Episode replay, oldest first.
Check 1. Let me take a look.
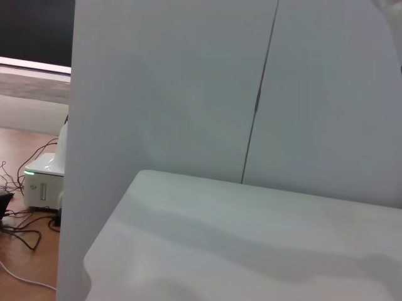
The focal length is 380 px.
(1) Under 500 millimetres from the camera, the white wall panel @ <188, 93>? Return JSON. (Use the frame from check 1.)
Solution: {"answer": false}
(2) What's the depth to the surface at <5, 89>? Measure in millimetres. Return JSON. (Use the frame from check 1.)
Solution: {"answer_mm": 4329}
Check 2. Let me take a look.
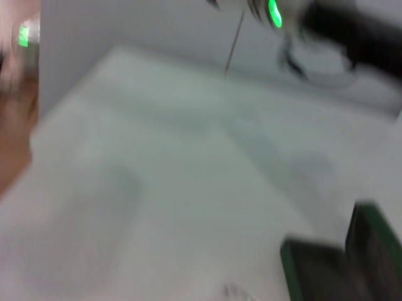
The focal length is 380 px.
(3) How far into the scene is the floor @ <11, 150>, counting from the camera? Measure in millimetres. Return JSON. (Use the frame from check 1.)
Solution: {"answer_mm": 2831}
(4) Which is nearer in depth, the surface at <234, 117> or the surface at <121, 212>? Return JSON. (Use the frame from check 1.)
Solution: {"answer": "surface at <121, 212>"}
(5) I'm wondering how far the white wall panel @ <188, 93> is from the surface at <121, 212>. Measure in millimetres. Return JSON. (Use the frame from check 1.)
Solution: {"answer_mm": 286}
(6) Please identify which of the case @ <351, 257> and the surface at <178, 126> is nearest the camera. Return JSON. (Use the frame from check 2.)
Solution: {"answer": "case @ <351, 257>"}
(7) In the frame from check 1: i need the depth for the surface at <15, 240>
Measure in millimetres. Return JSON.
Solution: {"answer_mm": 1794}
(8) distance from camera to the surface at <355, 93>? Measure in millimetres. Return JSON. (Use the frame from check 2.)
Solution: {"answer_mm": 788}
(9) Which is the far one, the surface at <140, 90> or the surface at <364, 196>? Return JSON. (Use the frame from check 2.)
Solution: {"answer": "surface at <140, 90>"}
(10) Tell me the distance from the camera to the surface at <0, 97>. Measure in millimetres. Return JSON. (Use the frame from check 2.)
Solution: {"answer_mm": 1880}
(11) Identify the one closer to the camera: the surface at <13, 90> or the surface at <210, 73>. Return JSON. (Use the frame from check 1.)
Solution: {"answer": "surface at <210, 73>"}
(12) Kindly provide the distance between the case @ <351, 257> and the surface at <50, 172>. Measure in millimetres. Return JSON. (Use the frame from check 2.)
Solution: {"answer_mm": 320}
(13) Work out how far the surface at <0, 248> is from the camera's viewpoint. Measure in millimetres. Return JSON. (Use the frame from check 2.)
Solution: {"answer_mm": 319}
